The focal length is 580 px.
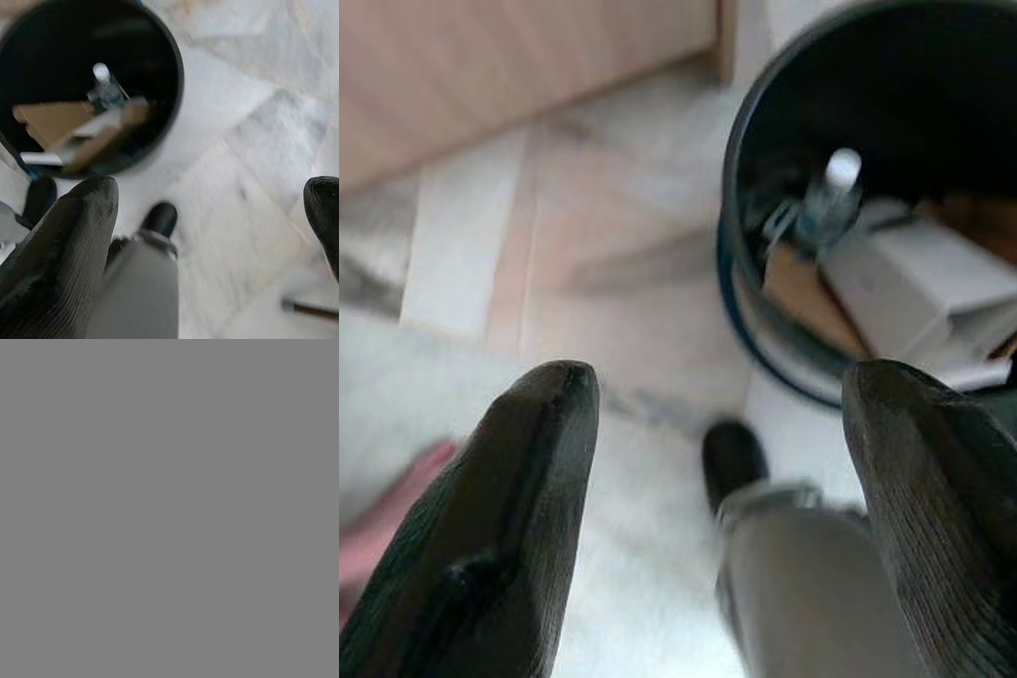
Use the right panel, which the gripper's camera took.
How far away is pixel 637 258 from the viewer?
651 millimetres

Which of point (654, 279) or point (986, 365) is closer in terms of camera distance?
point (986, 365)

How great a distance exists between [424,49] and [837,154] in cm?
37.0

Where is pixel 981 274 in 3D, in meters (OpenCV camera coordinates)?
(0.227, -0.049, 0.432)

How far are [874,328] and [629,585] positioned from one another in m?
0.366

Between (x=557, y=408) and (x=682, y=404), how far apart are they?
0.554m

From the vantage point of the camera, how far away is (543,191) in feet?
2.193

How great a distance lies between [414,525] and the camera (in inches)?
2.42

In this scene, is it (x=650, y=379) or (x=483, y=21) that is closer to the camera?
(x=483, y=21)

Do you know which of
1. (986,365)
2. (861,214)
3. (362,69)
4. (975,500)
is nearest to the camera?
(975,500)

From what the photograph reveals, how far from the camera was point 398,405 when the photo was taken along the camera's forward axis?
0.654 meters

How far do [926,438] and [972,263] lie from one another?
43.5 centimetres

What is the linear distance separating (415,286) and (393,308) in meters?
0.037

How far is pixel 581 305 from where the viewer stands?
2.131ft

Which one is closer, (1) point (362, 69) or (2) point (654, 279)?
(1) point (362, 69)

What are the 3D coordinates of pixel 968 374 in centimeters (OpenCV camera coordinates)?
(19.9, 2.4, 39.4)

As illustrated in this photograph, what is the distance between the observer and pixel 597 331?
2.115 ft

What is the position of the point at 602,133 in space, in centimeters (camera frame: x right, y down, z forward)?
(-8.8, -24.0, 66.9)

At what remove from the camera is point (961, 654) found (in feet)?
0.210

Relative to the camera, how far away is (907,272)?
1.521 feet

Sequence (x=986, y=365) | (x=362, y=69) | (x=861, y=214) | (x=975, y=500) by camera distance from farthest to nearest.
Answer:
(x=861, y=214)
(x=362, y=69)
(x=986, y=365)
(x=975, y=500)

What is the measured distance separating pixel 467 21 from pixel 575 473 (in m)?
0.505

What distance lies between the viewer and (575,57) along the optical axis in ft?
1.922
